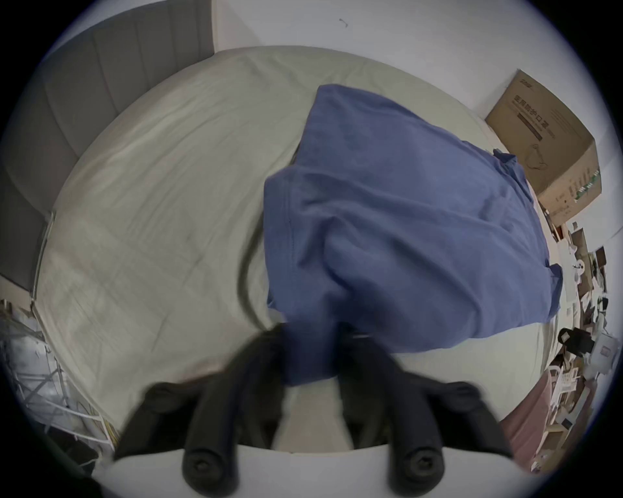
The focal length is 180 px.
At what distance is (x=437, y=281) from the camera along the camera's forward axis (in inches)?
5.92

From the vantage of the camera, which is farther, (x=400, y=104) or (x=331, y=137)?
(x=400, y=104)

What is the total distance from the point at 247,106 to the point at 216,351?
0.271 meters

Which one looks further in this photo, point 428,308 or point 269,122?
point 269,122

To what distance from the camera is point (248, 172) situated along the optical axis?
0.467 feet

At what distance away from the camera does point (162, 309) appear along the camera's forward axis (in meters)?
0.096

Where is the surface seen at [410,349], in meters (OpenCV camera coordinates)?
(0.086, 0.087, 0.131)

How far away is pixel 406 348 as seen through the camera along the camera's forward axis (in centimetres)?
13.1

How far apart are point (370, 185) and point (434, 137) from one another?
0.724ft

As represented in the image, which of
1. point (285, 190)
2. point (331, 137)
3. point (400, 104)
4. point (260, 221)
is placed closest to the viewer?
point (260, 221)

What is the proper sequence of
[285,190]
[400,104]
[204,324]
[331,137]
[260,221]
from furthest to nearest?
[400,104]
[331,137]
[285,190]
[260,221]
[204,324]

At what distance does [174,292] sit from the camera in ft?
0.333

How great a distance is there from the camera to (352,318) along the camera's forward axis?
0.135 m

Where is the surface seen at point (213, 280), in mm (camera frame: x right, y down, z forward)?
(-64, 20, 108)

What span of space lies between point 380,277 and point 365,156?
147 millimetres

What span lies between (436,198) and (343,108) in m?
0.195

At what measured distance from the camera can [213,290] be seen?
0.348 feet

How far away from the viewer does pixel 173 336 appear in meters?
0.090

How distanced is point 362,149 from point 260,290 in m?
0.201

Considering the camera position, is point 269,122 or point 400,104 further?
point 400,104

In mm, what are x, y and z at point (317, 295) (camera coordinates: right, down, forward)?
(4, 32, 125)

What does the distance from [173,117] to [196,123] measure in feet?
0.239

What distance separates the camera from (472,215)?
0.186m
